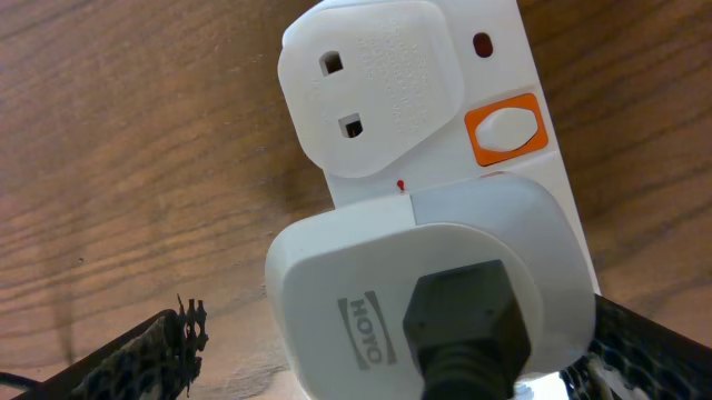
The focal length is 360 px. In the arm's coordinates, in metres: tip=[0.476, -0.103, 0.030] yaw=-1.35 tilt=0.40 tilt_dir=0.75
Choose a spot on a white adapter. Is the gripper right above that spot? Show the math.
White adapter: pixel (414, 95)
Where the gripper would land: (351, 330)
Error right in the picture ≈ 0.014 m
Error up in the picture ≈ 0.062 m
Picture right, in the arm's axes = (cos(yaw), sin(yaw)) = (cos(-1.35), sin(-1.35)) = (0.219, -0.976)
Picture up, in the arm's axes = (-sin(yaw), cos(yaw)) = (0.976, 0.219)
Move = error right * picture right + error up * picture up = 0.014 * (0.219, -0.976) + 0.062 * (0.976, 0.219) = (0.064, 0.000) m
Target = tip + move = (0.476, -0.103) + (0.064, 0.000) = (0.540, -0.103) m
Distance to move = sqrt(0.064^2 + 0.000^2) = 0.064 m
Lined up (within 0.02 m)? 0.064 >= 0.02, so no
